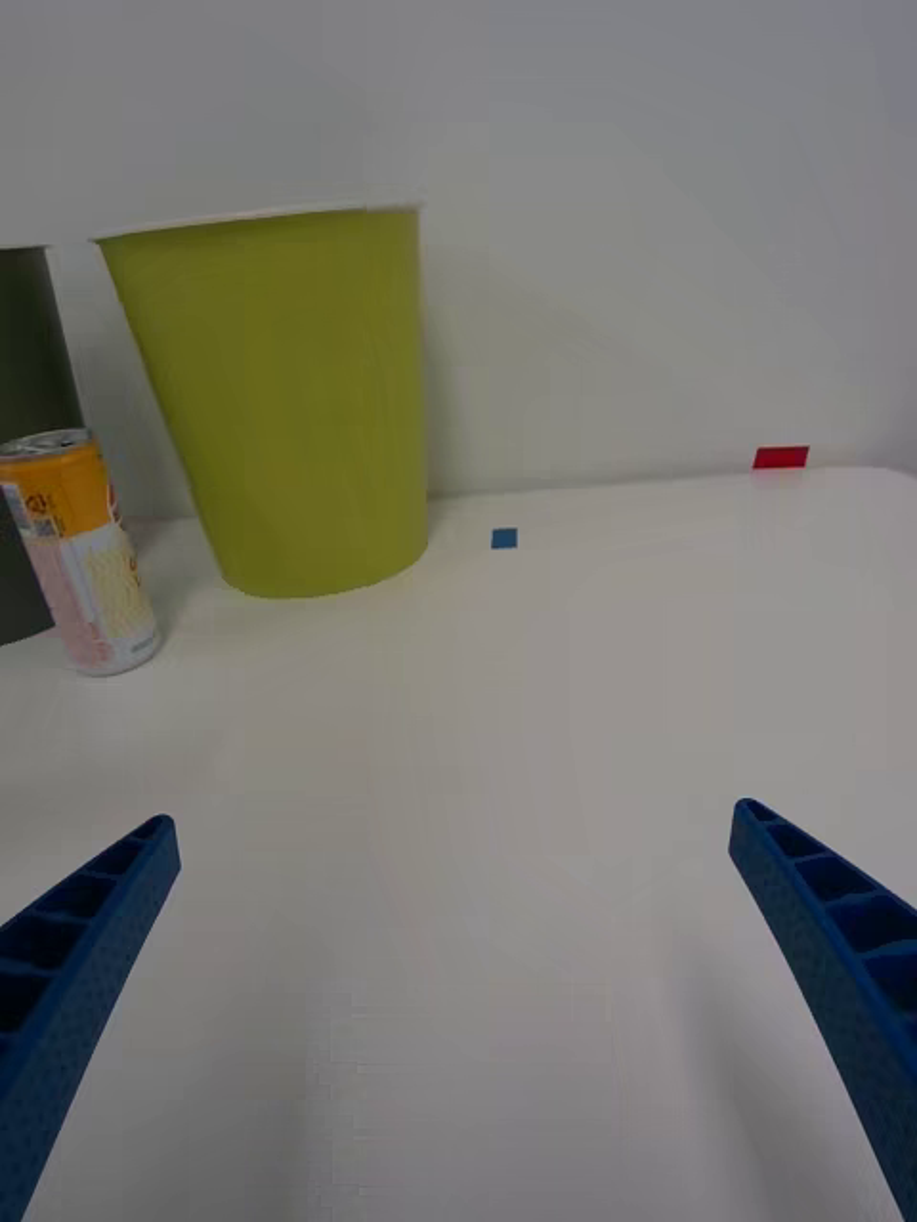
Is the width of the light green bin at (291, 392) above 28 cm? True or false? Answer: False
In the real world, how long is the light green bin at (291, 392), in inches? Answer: 8.9 in
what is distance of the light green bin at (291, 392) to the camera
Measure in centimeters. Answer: 43.4 cm
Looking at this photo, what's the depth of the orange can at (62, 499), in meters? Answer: 0.390 m
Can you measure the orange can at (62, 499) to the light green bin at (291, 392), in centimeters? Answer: 13.7 cm
